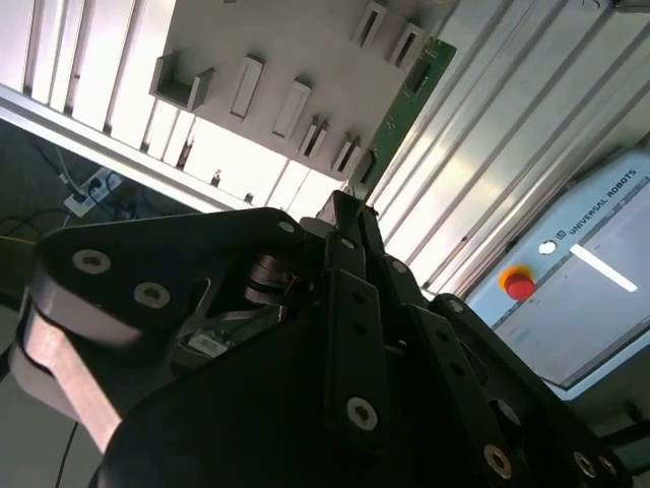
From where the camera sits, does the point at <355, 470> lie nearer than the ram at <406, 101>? yes
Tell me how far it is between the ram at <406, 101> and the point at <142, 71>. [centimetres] 31.1
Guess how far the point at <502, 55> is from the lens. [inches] 14.1
